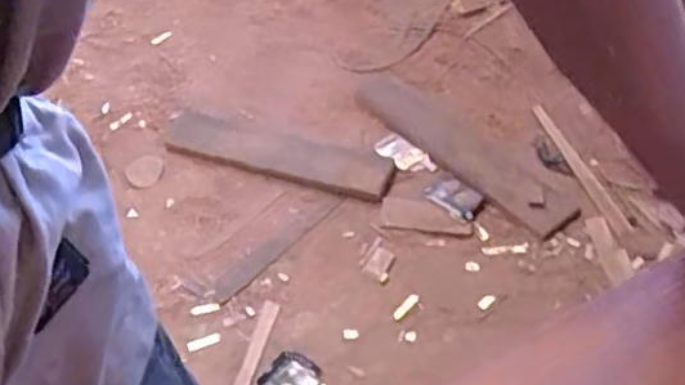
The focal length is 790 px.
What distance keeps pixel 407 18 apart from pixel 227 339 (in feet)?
3.356

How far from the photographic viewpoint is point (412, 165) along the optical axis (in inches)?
67.07

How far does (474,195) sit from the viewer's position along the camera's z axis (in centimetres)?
163.3

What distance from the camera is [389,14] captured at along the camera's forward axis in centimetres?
208.1

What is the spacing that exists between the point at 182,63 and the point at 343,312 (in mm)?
886

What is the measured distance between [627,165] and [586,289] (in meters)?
0.291

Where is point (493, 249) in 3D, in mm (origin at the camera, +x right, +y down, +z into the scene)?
(286, 106, 1540)

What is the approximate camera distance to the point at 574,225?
5.071ft

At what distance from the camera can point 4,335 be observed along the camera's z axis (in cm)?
45.0

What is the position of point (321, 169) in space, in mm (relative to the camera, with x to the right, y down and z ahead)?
(-46, -50, 1684)

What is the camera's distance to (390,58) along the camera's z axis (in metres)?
1.974

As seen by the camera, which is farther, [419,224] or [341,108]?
[341,108]

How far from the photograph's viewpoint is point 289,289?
1512mm

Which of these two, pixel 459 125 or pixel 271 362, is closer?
pixel 271 362

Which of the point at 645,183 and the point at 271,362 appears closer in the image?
the point at 271,362

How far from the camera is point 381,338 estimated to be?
1437 millimetres

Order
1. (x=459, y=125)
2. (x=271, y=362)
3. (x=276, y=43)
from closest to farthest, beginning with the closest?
(x=271, y=362) → (x=459, y=125) → (x=276, y=43)

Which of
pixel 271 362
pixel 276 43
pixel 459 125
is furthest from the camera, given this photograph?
pixel 276 43

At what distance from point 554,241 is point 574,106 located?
34.0cm

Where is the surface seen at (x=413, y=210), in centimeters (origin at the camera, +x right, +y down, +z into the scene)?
(14.4, 3.5, 162.9)

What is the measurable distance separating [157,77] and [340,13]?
1.679 feet

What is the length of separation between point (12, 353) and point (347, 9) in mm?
1731

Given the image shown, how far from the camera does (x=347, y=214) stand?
5.318 feet
